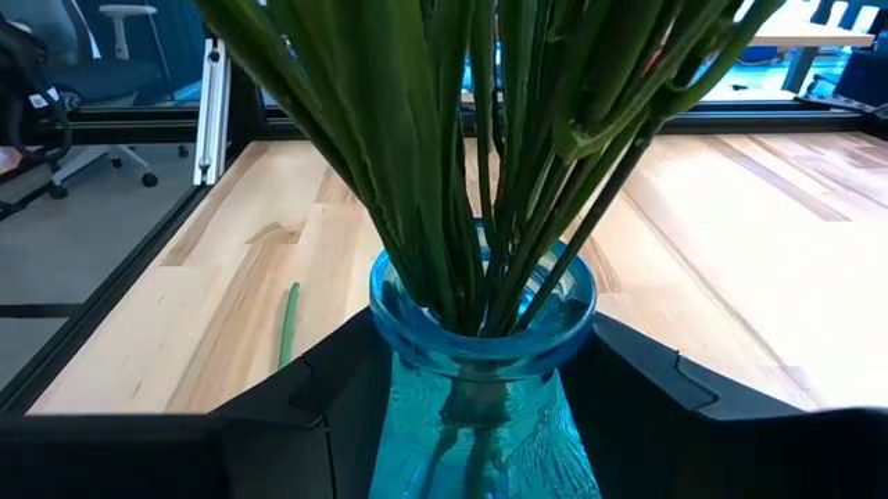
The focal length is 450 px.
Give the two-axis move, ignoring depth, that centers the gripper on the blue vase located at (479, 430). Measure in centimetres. 0.3 to the left; 1.4 down
